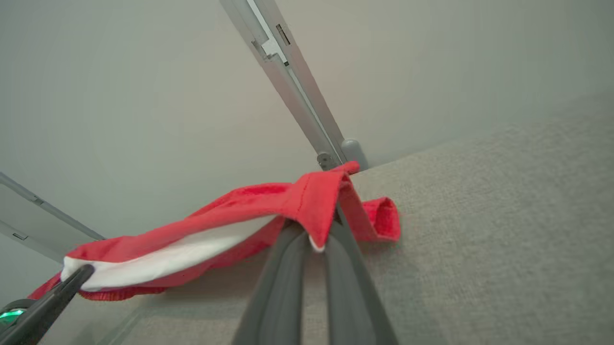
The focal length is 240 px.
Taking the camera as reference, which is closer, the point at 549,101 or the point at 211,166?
the point at 549,101

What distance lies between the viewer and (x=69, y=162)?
0.657 metres

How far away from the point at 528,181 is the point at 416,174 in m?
0.087

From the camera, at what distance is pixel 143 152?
0.607 metres

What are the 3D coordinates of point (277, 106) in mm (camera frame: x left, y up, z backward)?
(60, 134, -488)

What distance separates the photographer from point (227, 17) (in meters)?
0.392

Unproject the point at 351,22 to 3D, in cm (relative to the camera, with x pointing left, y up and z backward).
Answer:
(-7.5, 24.3, -38.1)

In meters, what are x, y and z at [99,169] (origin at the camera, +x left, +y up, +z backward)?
(0.601, 0.005, -0.665)

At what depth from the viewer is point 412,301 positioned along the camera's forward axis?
15.0 centimetres

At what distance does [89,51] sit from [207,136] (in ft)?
0.896

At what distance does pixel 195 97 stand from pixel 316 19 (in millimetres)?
287

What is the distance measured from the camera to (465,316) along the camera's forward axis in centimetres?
13.2

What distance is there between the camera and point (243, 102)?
1.605ft

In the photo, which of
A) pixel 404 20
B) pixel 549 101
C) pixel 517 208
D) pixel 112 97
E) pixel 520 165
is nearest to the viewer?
pixel 517 208

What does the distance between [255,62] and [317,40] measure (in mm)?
120

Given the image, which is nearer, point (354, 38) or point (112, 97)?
point (354, 38)

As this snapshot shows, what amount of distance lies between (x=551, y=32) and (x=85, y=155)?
1.064 metres

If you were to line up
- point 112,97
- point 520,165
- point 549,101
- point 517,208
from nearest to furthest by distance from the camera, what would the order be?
point 517,208, point 520,165, point 549,101, point 112,97

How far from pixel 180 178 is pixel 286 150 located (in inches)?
12.92

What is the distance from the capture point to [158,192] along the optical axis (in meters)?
0.704

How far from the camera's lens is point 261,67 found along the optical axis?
44.1 cm

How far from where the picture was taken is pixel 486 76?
0.409m

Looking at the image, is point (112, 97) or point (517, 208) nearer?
point (517, 208)
